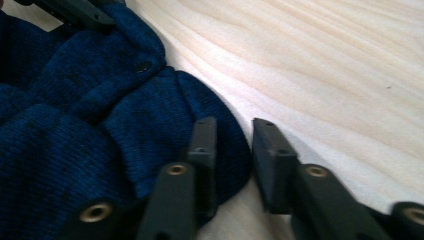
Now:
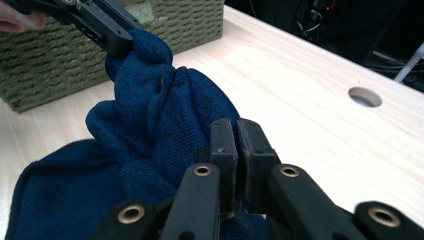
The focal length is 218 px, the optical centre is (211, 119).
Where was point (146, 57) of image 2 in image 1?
moved
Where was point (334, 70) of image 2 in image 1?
out of view
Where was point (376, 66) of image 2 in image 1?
out of view
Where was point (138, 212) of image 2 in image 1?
on the gripper
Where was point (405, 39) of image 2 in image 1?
out of view
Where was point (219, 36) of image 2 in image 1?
out of view
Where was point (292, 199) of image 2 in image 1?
on the gripper
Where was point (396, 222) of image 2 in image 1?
on the gripper
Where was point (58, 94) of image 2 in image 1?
out of view
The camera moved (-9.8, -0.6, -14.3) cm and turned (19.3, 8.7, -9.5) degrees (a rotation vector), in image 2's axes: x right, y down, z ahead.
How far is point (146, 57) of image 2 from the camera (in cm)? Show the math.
In image 1: it moved, so can't triangulate
Estimated depth ≈ 15.6 cm
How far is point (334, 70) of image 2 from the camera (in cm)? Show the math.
In image 1: out of view, so can't triangulate
Estimated depth ≈ 39.4 cm
